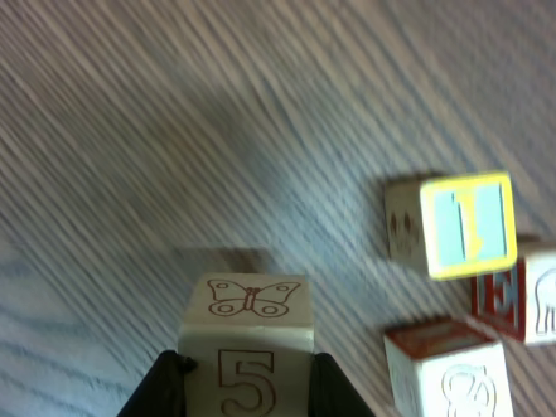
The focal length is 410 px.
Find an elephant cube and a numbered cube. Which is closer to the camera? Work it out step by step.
Elephant cube: pixel (544, 301), depth ≈ 12.8 cm
Numbered cube: pixel (246, 339), depth ≈ 8.6 cm
Depths: 8.6 < 12.8
Closer: numbered cube
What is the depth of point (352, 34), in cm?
14.8
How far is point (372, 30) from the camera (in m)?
0.149
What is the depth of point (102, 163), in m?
0.144
